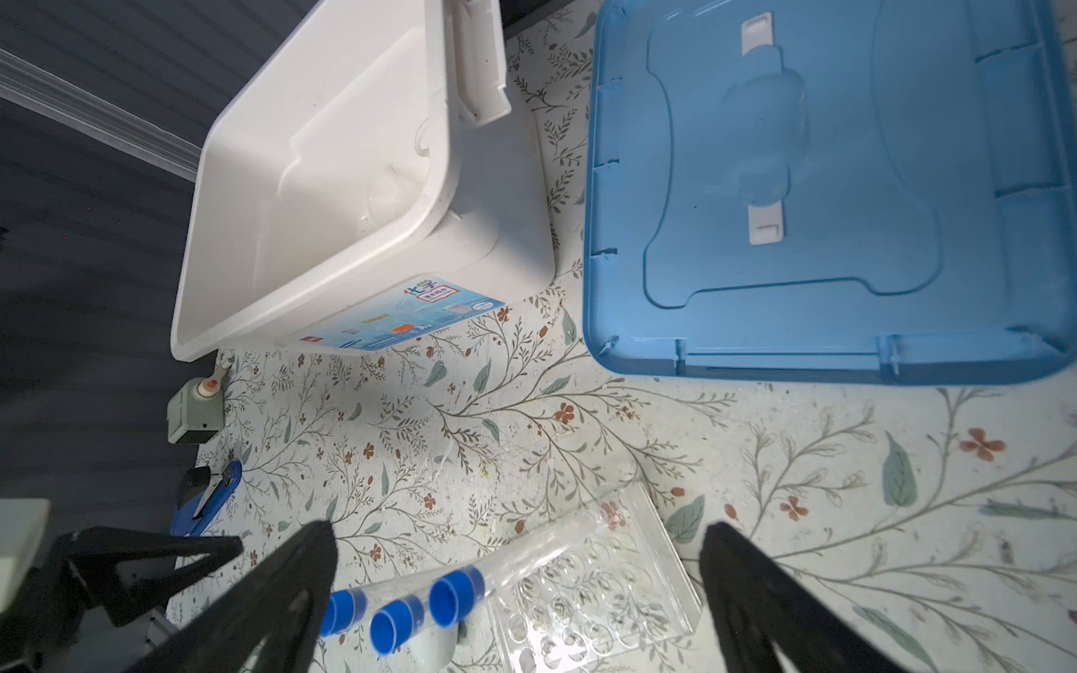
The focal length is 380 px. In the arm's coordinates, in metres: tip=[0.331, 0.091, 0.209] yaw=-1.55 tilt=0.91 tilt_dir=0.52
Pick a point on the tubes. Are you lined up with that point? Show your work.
Tubes: at (397, 626)
Going straight down, the gripper lands at: (667, 482)
Offset right in the picture ≈ -0.080 m
Offset up in the picture ≈ -0.042 m
Picture right, in the arm's axes = (cos(yaw), sin(yaw)) = (cos(-1.55), sin(-1.55)) = (0.021, -1.000)
Picture up, in the arm's axes = (-sin(yaw), cos(yaw)) = (1.000, 0.021)
Move = offset right × picture right + offset up × picture up = -0.080 × (0.021, -1.000) + (-0.042) × (1.000, 0.021) = (-0.044, 0.079) m
Goal = tip + move = (0.331, 0.091) + (-0.044, 0.079) = (0.287, 0.170) m
Distance to move = √((-0.044)² + 0.079²) = 0.090 m
Lined up (within 0.02 m)? 0.090 ≥ 0.02, so no
